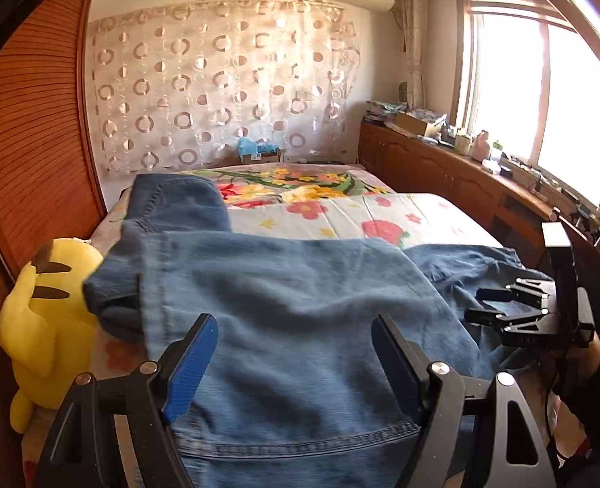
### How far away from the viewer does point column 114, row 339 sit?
18.8 centimeters

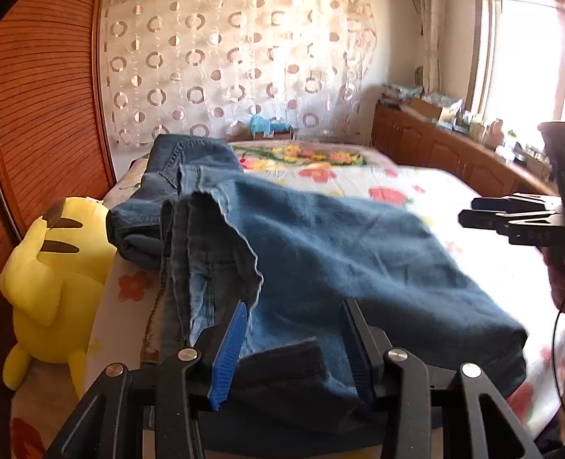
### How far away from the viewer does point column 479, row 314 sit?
16.3 centimeters

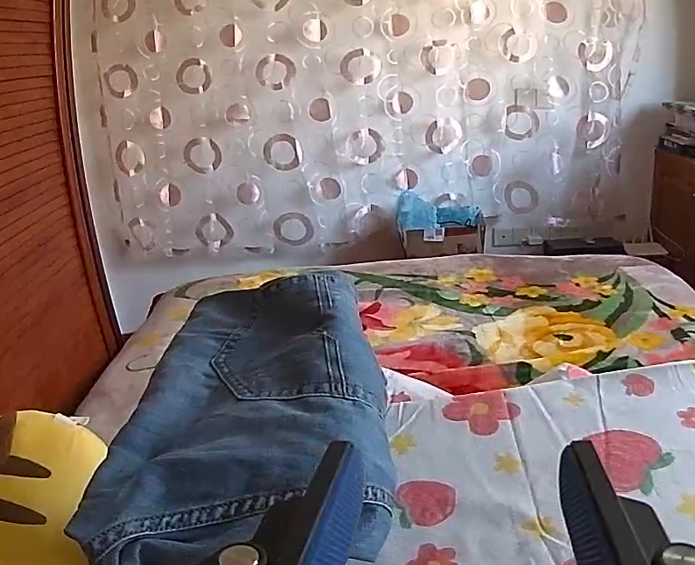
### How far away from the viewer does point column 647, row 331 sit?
105.6 centimeters

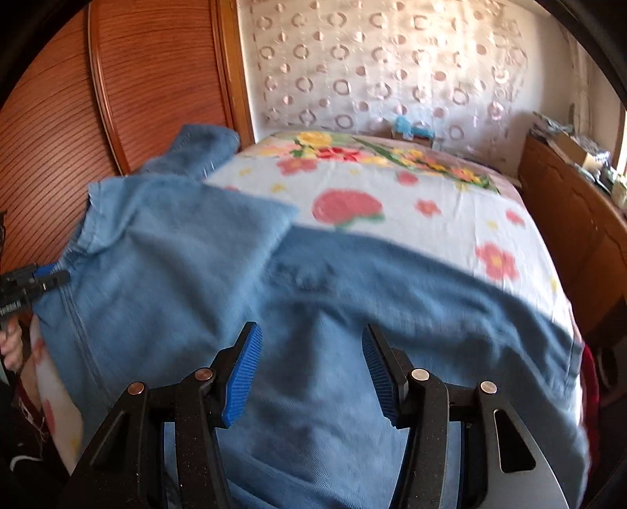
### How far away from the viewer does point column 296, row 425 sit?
11.8 centimeters

